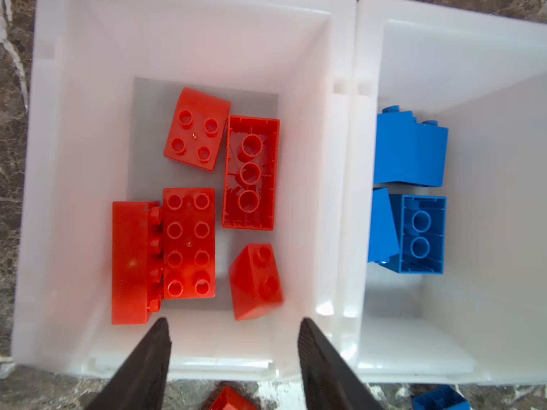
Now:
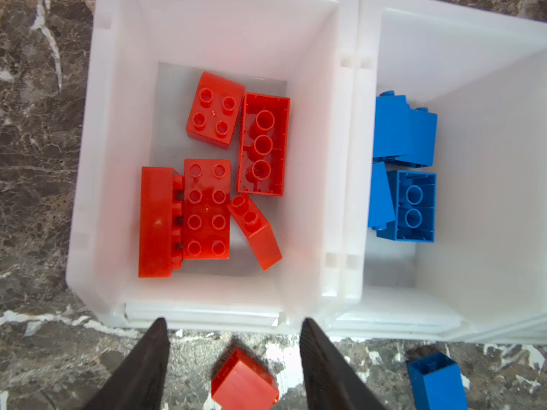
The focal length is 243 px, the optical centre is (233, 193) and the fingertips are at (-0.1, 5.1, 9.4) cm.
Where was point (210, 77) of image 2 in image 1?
[191, 95]
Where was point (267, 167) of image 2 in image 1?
[255, 198]
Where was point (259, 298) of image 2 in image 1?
[247, 344]
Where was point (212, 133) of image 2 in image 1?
[193, 159]
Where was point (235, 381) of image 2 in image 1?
out of view
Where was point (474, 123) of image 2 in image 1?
[491, 142]
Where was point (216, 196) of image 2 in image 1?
[198, 229]
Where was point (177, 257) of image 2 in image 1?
[156, 299]
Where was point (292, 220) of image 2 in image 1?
[282, 260]
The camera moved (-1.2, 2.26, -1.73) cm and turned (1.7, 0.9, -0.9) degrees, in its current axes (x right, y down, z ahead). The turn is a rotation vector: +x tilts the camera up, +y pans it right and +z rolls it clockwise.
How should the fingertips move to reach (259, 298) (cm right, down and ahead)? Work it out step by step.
Match in image 1: (247, 344)
Lens distortion: small
Without the rotation = (247, 344) rotated by (-1.7, -0.9, 0.9) degrees = (241, 354)
Parallax in y = 354 - 298 = 56 px
Pixels from centre = 354 - 193 = 161 px
Depth = (focal length * move down - pixels from centre * move ahead) / parallax = (243 * 2.26 - 161 * (-1.73)) / 56 = (549.18 - (-278.53)) / 56 = 827.71 / 56 = 14.8 cm
Right of the camera ≈ 1.6 cm
Down from the camera ≈ 5.9 cm
From the fingertips = (right, down, depth) - fingertips = (1.6, 5.9, 14.8) - (-0.1, 5.1, 9.4) = (1.7, 0.8, 5.4) cm
Between the fingers? no
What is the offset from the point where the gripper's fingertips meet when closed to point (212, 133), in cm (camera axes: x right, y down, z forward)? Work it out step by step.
Match in image 1: (193, 159)
Lens distortion: small, but non-square pixels can throw off triangulation
Depth ≈ 16.6 cm
Right of the camera ≈ -1.4 cm
Down from the camera ≈ -3.8 cm
From the fingertips = (right, down, depth) - fingertips = (-1.4, -3.8, 16.6) - (-0.1, 5.1, 9.4) = (-1.3, -8.9, 7.2) cm
Between the fingers? no
